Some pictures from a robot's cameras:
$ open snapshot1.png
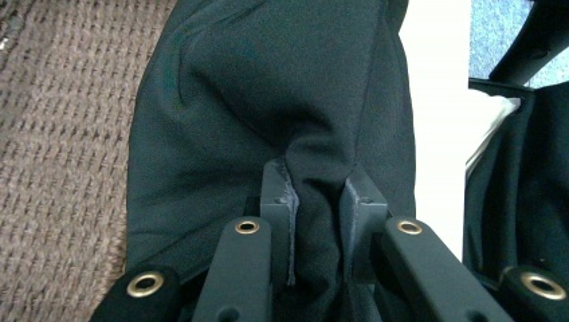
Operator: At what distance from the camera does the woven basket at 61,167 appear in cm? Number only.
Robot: 29.0
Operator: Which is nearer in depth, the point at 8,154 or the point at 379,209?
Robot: point at 379,209
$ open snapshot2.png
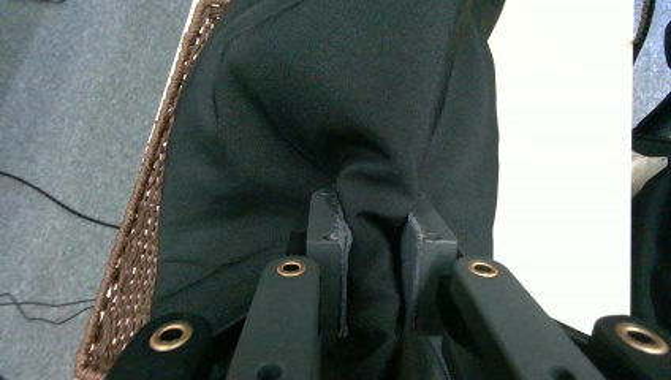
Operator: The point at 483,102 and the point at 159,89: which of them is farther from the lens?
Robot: point at 159,89
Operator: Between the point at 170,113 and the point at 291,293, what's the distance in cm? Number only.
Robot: 33.9
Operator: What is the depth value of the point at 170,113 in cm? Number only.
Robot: 34.6
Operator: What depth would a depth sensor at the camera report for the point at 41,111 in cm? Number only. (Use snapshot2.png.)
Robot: 134.5
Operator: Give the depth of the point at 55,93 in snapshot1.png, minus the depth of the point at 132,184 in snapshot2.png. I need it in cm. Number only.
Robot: -91.9
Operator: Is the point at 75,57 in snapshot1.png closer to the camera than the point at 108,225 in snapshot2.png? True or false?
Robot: true
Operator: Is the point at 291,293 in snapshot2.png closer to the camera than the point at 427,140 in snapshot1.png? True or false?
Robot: true
